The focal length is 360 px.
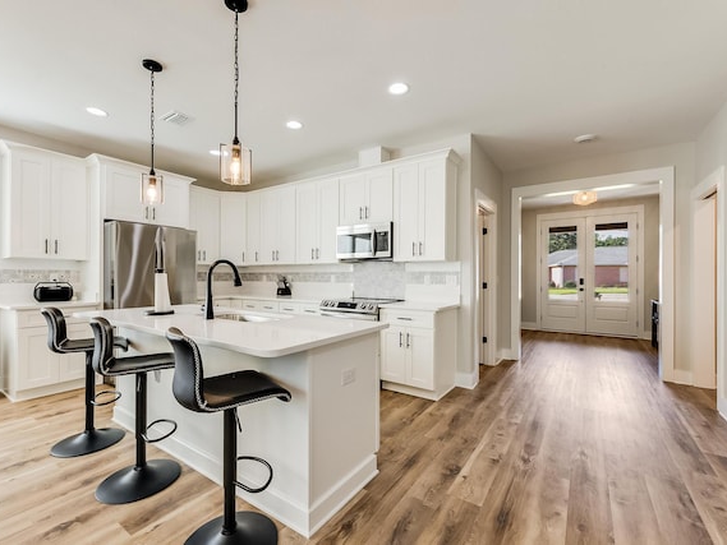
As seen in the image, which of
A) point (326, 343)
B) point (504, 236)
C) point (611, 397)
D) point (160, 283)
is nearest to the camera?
point (326, 343)

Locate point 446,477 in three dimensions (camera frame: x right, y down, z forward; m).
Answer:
(0.49, 1.23, 2.16)

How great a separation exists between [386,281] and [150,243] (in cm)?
282

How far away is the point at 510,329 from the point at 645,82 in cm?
318

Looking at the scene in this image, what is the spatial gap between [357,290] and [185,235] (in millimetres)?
2300

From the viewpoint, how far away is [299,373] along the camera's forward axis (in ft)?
5.59

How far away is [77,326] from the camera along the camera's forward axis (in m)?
3.59

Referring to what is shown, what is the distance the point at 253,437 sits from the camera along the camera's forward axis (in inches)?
75.3

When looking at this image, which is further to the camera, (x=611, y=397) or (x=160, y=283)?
(x=611, y=397)

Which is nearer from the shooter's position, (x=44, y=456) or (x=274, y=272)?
(x=44, y=456)

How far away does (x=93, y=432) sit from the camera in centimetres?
252

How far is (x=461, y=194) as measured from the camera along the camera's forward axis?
3931 millimetres

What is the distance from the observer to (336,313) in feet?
12.8

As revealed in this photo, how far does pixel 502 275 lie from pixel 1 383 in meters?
5.98

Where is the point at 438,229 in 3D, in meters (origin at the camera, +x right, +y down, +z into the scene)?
(0.77, -0.45, 3.71)

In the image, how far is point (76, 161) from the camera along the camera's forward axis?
3822 millimetres

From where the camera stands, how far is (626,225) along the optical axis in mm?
6857

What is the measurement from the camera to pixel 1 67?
2517 millimetres

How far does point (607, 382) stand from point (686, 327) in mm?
1050

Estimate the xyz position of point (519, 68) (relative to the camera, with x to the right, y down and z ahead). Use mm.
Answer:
(1121, -1479, 2624)

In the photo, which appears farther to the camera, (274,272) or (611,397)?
(274,272)

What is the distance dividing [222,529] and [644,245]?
7883 mm

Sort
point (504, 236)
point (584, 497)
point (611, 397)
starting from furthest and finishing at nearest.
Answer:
point (504, 236), point (611, 397), point (584, 497)
